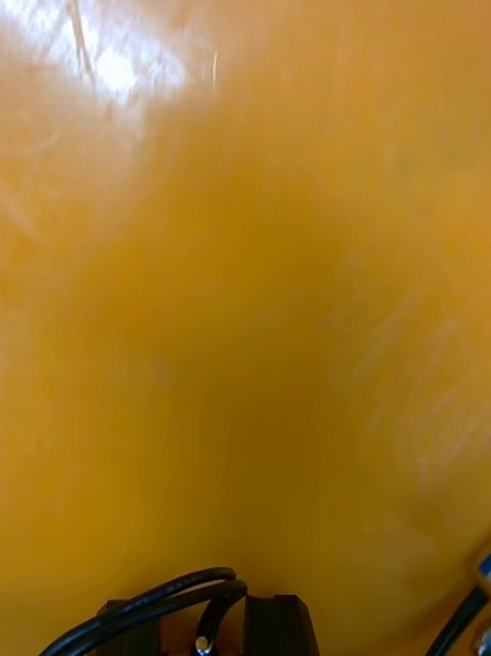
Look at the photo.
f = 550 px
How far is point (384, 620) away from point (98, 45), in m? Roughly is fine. ~0.11 metres.
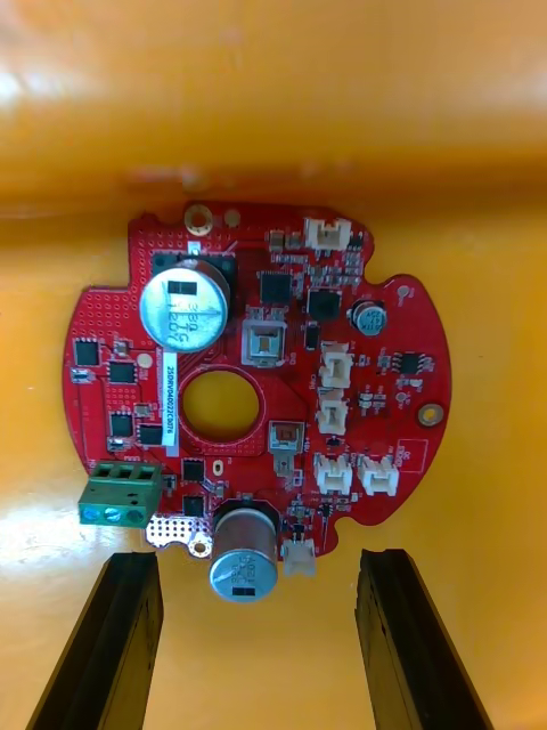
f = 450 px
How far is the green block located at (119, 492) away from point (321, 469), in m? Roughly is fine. ~0.05 metres.
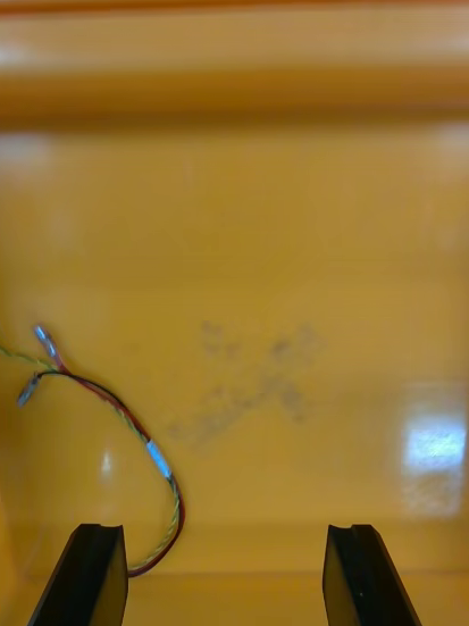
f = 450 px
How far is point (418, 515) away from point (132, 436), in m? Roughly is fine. ~0.17 metres.
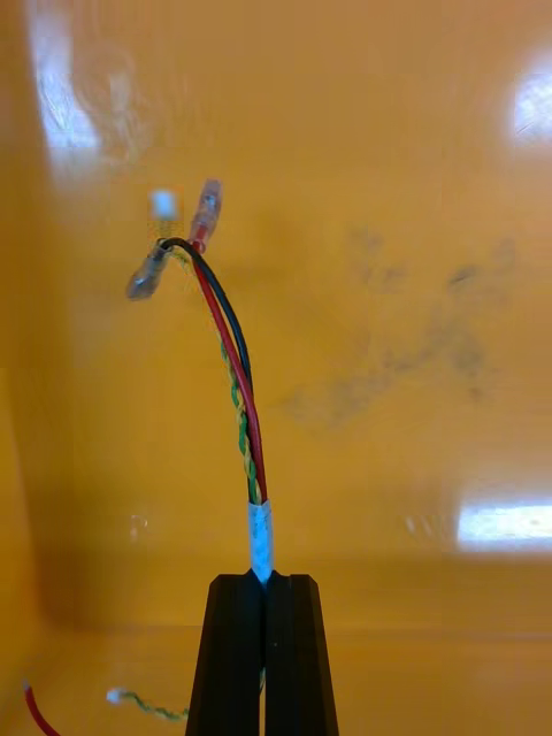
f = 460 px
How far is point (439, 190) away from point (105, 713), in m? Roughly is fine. ~0.22 metres.
